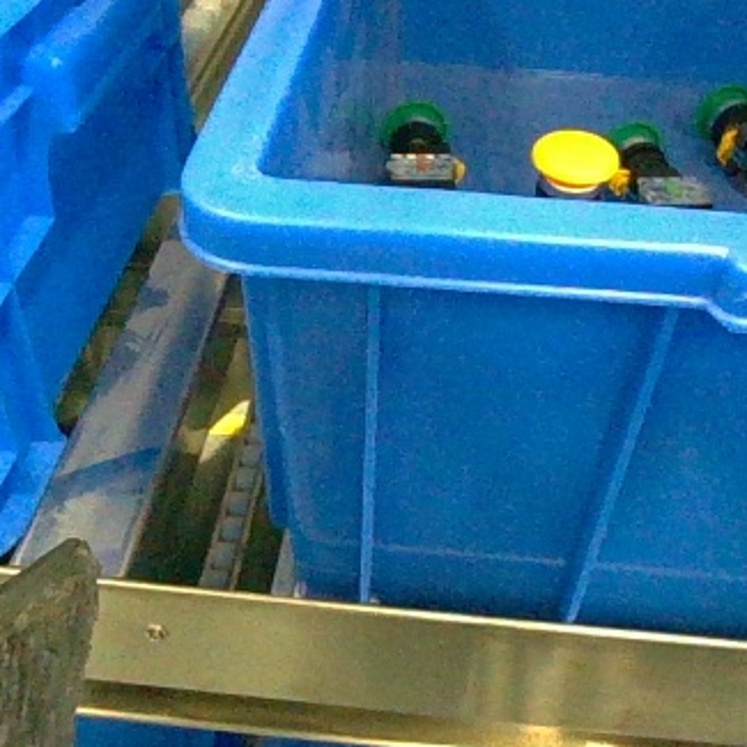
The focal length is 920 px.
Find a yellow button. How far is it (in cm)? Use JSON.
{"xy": [580, 159], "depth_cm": 42.6}
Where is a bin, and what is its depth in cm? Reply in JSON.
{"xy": [610, 412], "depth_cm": 22.3}
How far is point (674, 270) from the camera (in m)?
0.183
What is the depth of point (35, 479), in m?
0.320
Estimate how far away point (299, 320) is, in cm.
21.3
